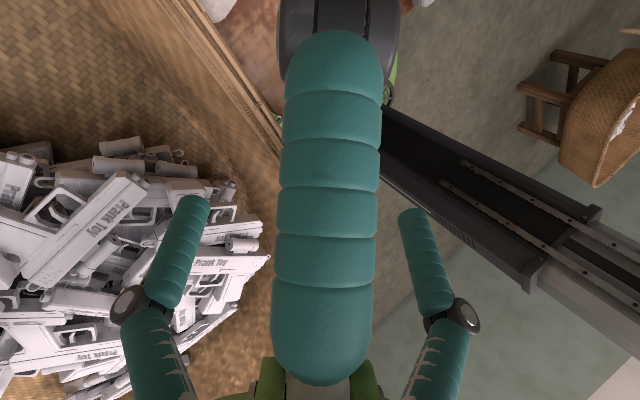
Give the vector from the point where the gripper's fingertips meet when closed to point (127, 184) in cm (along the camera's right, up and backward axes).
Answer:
(-16.6, -0.2, -15.5)

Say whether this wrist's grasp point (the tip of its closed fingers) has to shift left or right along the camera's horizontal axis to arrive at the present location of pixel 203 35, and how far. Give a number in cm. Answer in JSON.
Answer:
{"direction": "left", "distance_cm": 7.1}

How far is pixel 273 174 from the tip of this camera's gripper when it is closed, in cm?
25.0

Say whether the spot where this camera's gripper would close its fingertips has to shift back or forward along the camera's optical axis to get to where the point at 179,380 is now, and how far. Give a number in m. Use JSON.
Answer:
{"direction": "back", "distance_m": 0.043}

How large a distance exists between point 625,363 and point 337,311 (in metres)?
2.601

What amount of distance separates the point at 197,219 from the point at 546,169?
3.029 metres

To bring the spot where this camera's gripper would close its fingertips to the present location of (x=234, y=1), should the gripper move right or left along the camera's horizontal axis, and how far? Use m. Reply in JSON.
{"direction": "left", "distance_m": 0.057}

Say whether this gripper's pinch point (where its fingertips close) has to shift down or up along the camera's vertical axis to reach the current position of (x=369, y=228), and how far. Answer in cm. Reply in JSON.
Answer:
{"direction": "down", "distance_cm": 2.0}

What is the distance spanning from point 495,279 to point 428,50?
174.2cm

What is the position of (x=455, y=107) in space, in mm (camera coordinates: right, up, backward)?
(667, 456, -1593)

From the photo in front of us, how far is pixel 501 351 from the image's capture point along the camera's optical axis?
2.079m

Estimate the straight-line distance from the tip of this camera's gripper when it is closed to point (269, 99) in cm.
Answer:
17.8

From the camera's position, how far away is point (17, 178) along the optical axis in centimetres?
26.4

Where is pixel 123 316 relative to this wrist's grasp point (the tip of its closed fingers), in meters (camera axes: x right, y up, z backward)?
(-0.060, -0.054, 0.025)

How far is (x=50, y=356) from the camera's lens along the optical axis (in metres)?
0.383

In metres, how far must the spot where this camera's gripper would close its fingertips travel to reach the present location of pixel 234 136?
0.256

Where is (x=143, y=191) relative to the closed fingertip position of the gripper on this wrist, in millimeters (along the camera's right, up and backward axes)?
(-156, -8, -162)

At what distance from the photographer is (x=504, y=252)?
530 mm

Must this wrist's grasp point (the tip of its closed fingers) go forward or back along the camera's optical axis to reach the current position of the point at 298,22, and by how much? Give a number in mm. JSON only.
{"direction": "back", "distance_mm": 89}

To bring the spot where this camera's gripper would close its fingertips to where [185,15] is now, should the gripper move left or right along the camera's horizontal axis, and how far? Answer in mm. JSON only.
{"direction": "left", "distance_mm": 78}
